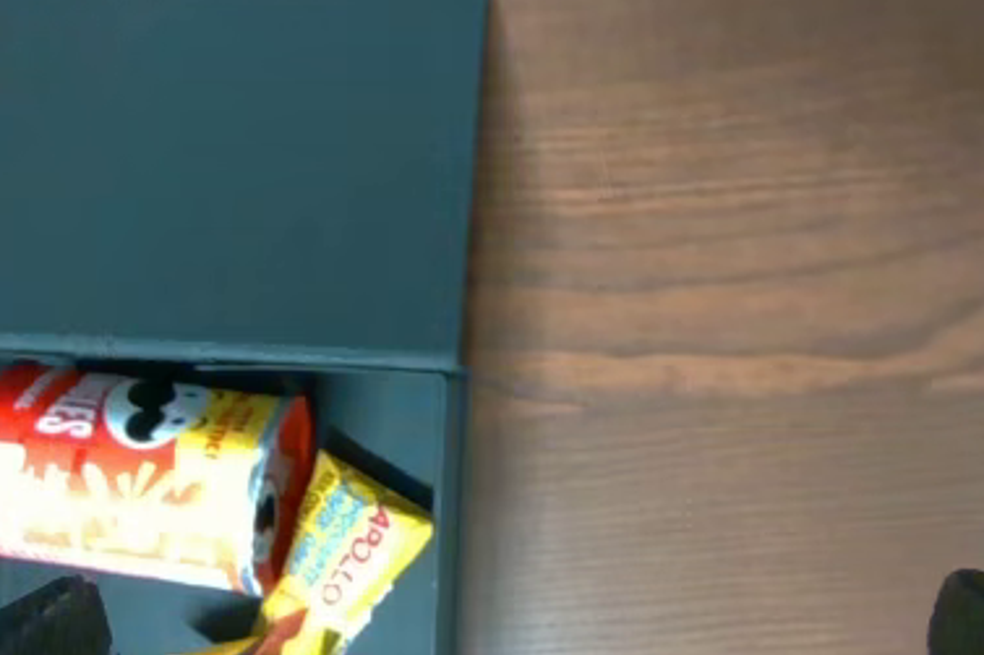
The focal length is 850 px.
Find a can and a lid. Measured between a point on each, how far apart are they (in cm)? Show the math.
Can: pixel (129, 476), depth ≈ 26.5 cm
Lid: pixel (176, 191), depth ≈ 28.4 cm
Offset across the image ≈ 9.3 cm
Depth offset = 28.4 - 26.5 = 1.9 cm
Straight-line distance = √(offset across the image² + depth offset²) = √(9.3² + 1.9²) = 9.5 cm
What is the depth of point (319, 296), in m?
0.27
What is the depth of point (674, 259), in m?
0.34
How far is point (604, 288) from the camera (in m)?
0.34
